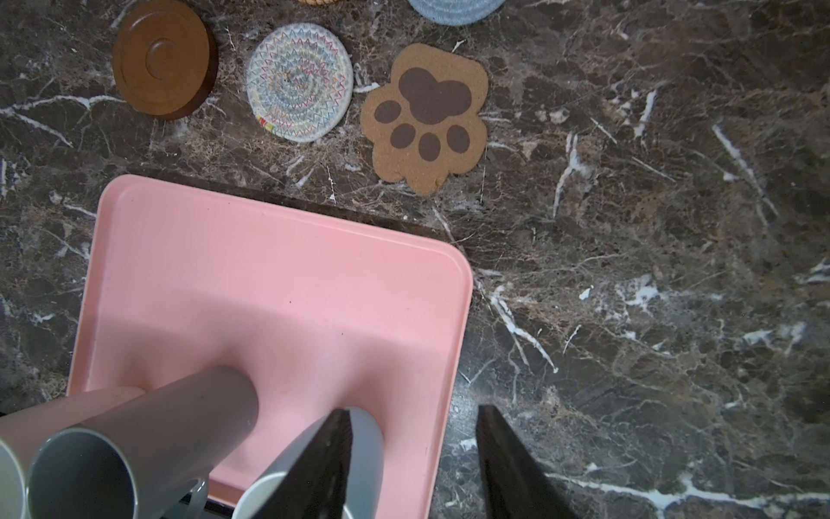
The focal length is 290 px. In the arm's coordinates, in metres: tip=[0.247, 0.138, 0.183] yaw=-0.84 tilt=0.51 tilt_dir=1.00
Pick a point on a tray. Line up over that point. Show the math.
Tray: pixel (269, 269)
Spot straight below the gripper: (439, 322)
Error right in the picture ≈ -0.165 m
Error up in the picture ≈ 0.044 m
Picture right, in the arm's axes = (cos(yaw), sin(yaw)) = (cos(-0.84), sin(-0.84)) = (0.667, -0.745)
Picture up, in the arm's axes = (-sin(yaw), cos(yaw)) = (0.745, 0.667)
Move = error right · picture right + error up · picture up = -0.165 · (0.667, -0.745) + 0.044 · (0.745, 0.667) = (-0.077, 0.152) m
Target = tip + move = (0.247, 0.138) + (-0.077, 0.152) = (0.170, 0.290) m
Distance to move = √((-0.077)² + 0.152²) = 0.170 m
Lined up already (within 0.02 m)? 0.170 ≥ 0.02, so no
